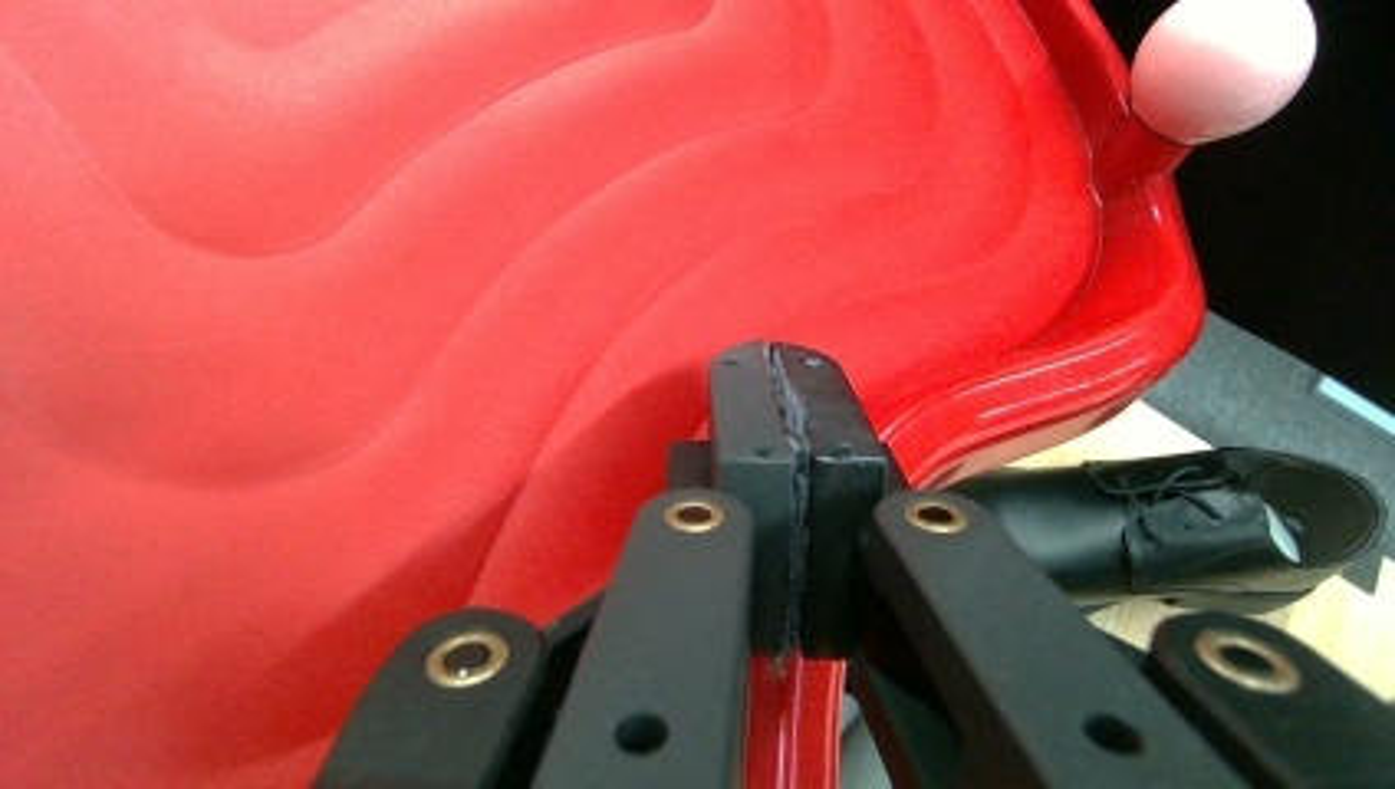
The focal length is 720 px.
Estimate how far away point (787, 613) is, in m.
0.082
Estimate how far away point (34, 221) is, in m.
0.075
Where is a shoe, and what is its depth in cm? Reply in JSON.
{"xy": [1218, 530], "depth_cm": 38.2}
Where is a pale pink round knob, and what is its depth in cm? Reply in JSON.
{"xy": [1228, 50], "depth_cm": 13.9}
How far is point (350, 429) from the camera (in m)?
0.089
